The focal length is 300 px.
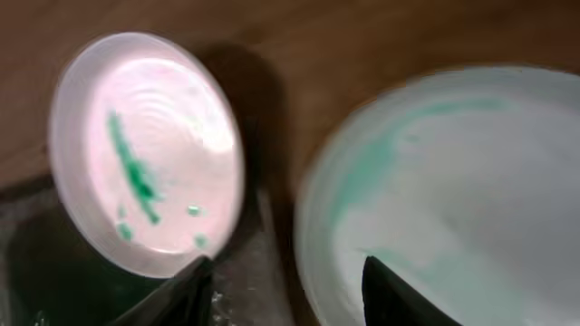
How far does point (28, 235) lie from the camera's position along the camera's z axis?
0.33m

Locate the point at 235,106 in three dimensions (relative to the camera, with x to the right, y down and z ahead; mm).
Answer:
(-40, -43, 227)

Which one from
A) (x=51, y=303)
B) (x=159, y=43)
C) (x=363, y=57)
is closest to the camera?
(x=363, y=57)

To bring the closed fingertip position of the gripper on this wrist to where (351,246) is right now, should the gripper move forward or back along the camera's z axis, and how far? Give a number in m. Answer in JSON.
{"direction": "forward", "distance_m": 0.096}

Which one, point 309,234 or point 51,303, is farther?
point 51,303

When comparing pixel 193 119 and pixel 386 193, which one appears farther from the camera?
pixel 193 119

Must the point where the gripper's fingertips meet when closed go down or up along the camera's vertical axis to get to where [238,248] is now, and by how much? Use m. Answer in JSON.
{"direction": "down", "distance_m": 0.032}

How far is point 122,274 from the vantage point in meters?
0.27

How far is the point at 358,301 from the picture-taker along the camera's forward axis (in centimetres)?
18.9

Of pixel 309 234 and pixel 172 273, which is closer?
pixel 309 234

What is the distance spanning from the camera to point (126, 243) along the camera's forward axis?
0.27 metres

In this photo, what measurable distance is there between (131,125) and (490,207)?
0.27 m

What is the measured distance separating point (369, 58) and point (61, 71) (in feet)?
1.05

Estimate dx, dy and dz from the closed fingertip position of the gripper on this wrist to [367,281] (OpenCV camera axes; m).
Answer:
(0.025, 0.001, -0.006)

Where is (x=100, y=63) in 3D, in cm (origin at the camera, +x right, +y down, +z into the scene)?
(-16.6, -8.7, 25.9)

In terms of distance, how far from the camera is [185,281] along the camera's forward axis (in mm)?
73

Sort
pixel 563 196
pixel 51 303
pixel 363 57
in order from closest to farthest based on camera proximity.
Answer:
1. pixel 563 196
2. pixel 363 57
3. pixel 51 303

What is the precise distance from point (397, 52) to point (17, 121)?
415 mm

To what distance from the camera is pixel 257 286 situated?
220 millimetres

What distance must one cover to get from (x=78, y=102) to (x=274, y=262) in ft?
0.78

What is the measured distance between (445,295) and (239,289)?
5.57 inches

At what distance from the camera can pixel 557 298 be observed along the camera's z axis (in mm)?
150

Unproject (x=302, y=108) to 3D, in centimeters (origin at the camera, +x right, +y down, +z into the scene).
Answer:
(1.0, -3.8, 20.7)

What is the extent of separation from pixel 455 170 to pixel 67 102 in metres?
0.33

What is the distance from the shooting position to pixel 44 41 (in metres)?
0.32

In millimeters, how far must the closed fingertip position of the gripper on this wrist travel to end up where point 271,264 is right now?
128

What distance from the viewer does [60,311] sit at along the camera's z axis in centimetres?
30.9
